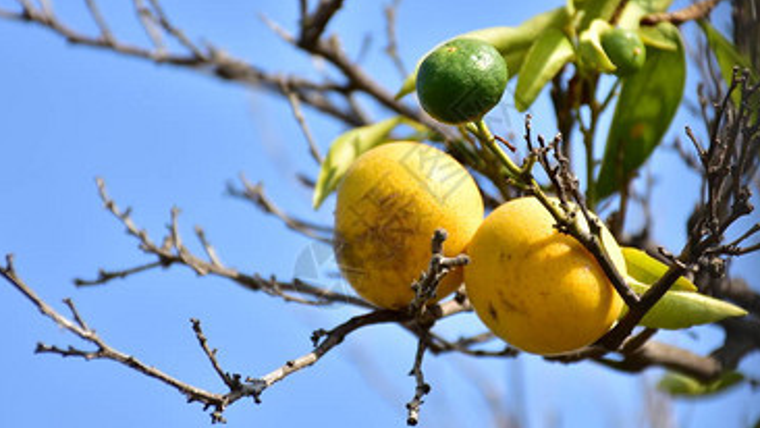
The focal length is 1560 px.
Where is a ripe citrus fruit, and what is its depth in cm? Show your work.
Position in the image: (401, 219)
Edge pixels: (362, 296), (439, 150)
Size in pixels = √((439 - 362)² + (296 - 150)²) = 165 px
True size ≈ 6.8 cm
Distance = focal length × true size / size in pixels = 1560 × 6.8 / 165 = 64.3 cm
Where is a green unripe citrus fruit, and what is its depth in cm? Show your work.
Position in the image: (462, 79)
Edge pixels: (424, 107), (499, 55)
Size in pixels = √((499 - 424)² + (107 - 55)²) = 91 px
True size ≈ 3.4 cm
Distance = focal length × true size / size in pixels = 1560 × 3.4 / 91 = 58.3 cm
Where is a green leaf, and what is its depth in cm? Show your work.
Position in the image: (642, 115)
Edge pixels: (601, 198), (677, 30)
Size in pixels = √((677 - 601)² + (198 - 30)²) = 184 px
True size ≈ 8.7 cm
Distance = focal length × true size / size in pixels = 1560 × 8.7 / 184 = 73.8 cm
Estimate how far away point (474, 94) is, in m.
0.588
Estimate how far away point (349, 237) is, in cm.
65.9
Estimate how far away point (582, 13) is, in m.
0.727
